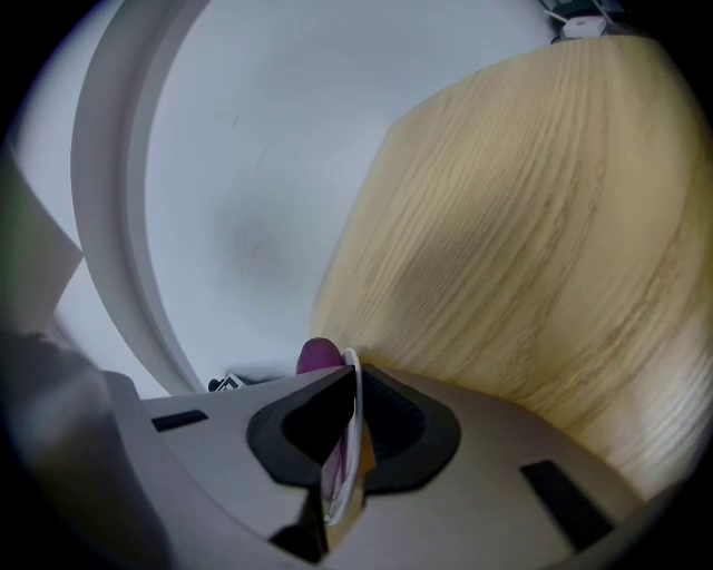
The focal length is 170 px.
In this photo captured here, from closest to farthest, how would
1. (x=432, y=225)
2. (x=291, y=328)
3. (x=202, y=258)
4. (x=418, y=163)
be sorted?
(x=432, y=225)
(x=418, y=163)
(x=202, y=258)
(x=291, y=328)

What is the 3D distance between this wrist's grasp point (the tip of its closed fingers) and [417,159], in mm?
236

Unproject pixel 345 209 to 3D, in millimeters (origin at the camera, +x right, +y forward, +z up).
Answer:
(-27, 386, 180)

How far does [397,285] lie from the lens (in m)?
0.16

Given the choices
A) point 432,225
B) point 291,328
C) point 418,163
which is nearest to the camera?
point 432,225

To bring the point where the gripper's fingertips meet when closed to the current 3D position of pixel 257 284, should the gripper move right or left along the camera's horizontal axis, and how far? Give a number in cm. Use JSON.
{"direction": "left", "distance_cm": 29.0}

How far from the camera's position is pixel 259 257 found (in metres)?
0.42

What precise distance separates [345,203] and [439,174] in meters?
0.28

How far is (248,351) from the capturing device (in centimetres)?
63.8

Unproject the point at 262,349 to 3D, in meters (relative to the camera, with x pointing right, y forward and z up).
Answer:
(-0.406, 0.640, -0.278)

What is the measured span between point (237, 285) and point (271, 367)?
504 millimetres

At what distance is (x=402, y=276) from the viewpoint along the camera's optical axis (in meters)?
0.16

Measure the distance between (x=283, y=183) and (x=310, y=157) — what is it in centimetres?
8.2

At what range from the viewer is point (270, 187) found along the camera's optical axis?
0.33 m

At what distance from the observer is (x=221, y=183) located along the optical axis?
292 mm

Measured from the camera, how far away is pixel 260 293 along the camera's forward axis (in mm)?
480

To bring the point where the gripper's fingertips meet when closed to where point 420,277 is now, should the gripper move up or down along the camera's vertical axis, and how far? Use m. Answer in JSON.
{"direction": "up", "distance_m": 0.058}

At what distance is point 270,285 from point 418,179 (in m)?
0.46

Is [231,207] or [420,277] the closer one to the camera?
[420,277]

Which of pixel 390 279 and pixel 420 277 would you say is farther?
pixel 390 279

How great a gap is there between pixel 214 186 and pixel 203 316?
0.47 metres

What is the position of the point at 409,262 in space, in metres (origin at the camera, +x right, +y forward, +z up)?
(0.049, 0.154, 0.021)

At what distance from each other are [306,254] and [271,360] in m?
0.57

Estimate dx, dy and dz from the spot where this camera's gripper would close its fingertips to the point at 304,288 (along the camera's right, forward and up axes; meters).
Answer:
(-0.152, 0.389, 0.039)

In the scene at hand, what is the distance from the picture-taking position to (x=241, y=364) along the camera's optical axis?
0.69m

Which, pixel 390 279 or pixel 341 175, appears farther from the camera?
pixel 341 175

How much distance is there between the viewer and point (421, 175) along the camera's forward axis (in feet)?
0.53
